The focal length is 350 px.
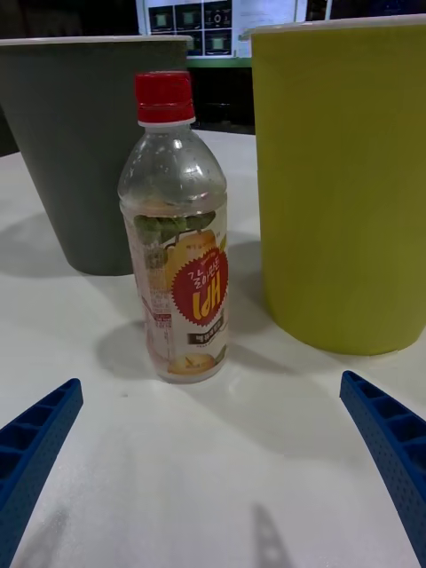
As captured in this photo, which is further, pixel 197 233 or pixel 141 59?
pixel 141 59

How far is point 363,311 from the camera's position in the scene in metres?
0.258

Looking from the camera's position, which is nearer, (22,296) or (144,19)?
(22,296)

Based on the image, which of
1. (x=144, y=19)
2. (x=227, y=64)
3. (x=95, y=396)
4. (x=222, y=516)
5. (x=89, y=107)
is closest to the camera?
(x=222, y=516)

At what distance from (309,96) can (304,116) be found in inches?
0.44

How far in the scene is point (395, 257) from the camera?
0.225m

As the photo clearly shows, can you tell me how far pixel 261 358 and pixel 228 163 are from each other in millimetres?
587

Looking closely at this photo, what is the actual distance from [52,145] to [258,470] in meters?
0.308

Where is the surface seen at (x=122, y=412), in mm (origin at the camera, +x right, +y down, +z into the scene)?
(-62, 90, 249)

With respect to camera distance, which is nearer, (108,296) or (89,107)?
(89,107)

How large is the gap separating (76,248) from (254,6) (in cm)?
461.1

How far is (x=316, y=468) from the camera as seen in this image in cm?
21.3

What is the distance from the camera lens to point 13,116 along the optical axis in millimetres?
307

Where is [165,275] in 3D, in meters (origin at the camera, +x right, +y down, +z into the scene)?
(-0.027, -0.007, 0.218)

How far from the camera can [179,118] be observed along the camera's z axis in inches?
7.25

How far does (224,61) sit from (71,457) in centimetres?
448.7

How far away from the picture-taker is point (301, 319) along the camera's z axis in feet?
0.967

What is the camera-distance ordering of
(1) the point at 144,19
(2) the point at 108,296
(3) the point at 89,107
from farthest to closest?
1. (1) the point at 144,19
2. (2) the point at 108,296
3. (3) the point at 89,107

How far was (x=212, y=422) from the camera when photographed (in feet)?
0.791

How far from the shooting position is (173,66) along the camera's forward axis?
310 millimetres

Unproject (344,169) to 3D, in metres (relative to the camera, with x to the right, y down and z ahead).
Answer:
(0.078, -0.068, 0.200)

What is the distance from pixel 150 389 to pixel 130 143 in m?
0.215

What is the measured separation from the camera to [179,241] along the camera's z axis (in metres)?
0.205
